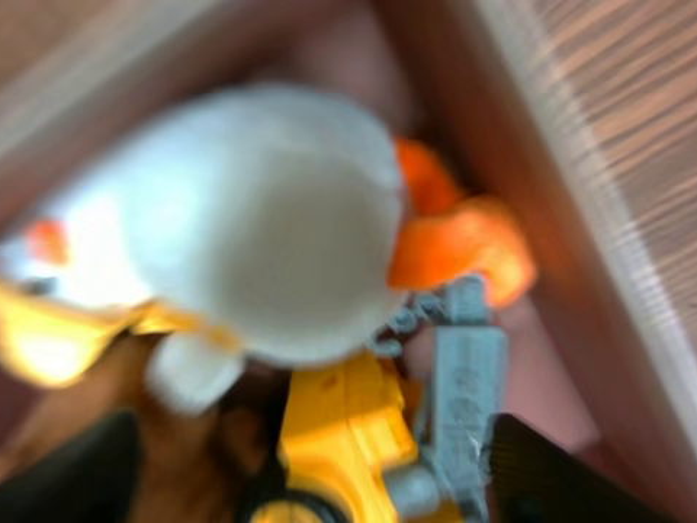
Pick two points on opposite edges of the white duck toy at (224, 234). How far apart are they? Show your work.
True size ~ 6.4 cm
Edge pixels: (179, 108), (271, 364)
Apparent size = sqrt((271 - 179)**2 + (364 - 108)**2) = 272 px
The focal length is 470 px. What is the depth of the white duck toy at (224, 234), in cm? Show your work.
Depth = focal length * true size / apparent size = 470 * 6.4 / 272 = 11.1 cm
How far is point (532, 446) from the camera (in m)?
0.08
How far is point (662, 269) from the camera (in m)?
0.17
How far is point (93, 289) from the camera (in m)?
0.12
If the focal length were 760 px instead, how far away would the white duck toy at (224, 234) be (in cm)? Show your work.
Depth = focal length * true size / apparent size = 760 * 6.4 / 272 = 17.9 cm
